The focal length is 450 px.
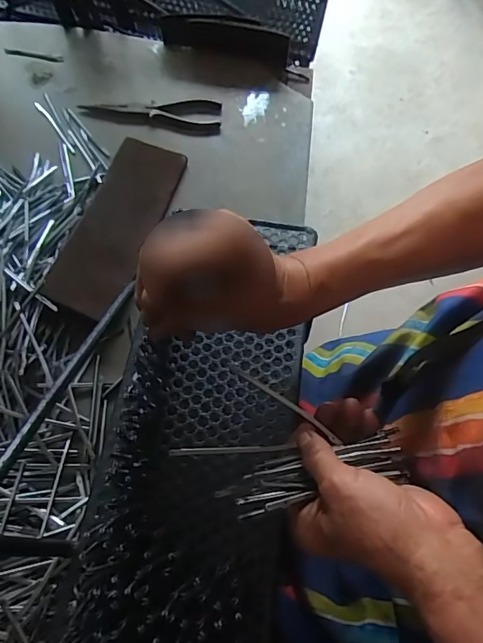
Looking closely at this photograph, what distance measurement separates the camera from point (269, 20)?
71.4 cm

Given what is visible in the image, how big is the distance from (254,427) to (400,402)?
0.429ft

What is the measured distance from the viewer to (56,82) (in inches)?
25.06

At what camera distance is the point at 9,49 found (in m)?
0.662

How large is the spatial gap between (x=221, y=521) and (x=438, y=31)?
71.68 inches

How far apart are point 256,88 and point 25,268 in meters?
0.411

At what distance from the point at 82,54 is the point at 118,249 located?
0.363 metres

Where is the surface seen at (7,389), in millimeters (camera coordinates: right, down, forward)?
(-229, 66, 444)

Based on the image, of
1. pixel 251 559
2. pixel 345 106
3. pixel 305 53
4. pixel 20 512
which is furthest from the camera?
pixel 345 106

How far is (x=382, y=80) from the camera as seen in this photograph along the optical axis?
4.724 ft

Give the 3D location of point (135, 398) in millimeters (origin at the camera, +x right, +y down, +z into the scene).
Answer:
(-88, 64, 378)

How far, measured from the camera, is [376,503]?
0.826 feet

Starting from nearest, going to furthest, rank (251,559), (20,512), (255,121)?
(251,559) → (20,512) → (255,121)

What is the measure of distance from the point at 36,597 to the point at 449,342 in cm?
39.0

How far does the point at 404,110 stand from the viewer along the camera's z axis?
4.565ft

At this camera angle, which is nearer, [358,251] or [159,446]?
[358,251]

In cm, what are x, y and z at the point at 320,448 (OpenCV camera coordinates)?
(5.2, 8.3, 29.7)

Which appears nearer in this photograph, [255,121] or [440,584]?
[440,584]

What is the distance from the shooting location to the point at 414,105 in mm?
1408

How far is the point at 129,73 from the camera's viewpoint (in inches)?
25.65

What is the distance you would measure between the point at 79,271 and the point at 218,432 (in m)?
0.242

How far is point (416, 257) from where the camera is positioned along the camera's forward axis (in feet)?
1.047

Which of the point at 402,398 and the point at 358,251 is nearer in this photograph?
the point at 358,251
